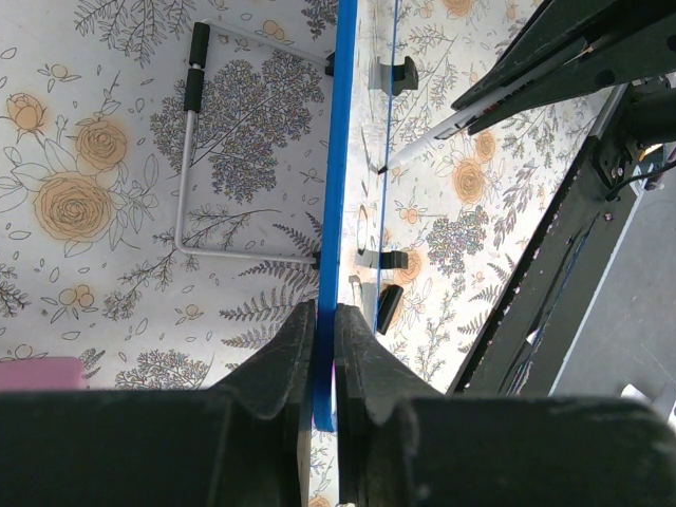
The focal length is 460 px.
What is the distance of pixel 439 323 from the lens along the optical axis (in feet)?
1.370

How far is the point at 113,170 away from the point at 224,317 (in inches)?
4.56

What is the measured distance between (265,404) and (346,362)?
2.6 centimetres

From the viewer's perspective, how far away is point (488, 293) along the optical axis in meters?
0.451

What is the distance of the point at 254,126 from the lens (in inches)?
12.38

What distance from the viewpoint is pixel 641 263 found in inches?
23.83

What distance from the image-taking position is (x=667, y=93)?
1.726 feet

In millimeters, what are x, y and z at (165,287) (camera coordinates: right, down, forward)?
(-110, 22, 288)

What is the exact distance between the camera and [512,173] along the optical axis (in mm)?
462

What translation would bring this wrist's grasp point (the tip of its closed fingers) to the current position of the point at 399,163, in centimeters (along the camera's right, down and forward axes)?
(4.0, -7.5, 12.8)

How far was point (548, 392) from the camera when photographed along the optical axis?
0.506m

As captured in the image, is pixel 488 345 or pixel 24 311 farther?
pixel 488 345

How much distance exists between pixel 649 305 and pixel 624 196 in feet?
0.545

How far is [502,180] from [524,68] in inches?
9.59

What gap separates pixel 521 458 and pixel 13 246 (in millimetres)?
287

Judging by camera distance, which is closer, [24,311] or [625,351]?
[24,311]

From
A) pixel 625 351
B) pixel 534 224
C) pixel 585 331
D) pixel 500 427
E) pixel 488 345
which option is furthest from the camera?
pixel 625 351

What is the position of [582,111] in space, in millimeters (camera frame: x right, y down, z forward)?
(282, -164, 522)

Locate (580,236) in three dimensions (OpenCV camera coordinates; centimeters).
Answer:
(28.2, -2.0, 52.7)

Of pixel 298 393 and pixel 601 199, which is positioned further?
pixel 601 199

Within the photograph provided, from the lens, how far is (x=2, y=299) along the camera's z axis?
244 mm

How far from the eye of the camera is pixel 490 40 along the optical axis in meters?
0.438

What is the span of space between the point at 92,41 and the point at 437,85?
0.273 meters

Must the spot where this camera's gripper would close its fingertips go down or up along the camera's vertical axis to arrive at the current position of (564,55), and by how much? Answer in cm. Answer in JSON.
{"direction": "up", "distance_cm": 11.4}

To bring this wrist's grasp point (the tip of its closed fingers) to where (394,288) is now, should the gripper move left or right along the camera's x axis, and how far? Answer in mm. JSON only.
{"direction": "right", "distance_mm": 49}

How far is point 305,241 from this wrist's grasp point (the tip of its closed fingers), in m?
0.194

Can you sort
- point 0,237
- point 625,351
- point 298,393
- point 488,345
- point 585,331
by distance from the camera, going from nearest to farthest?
1. point 298,393
2. point 0,237
3. point 488,345
4. point 585,331
5. point 625,351
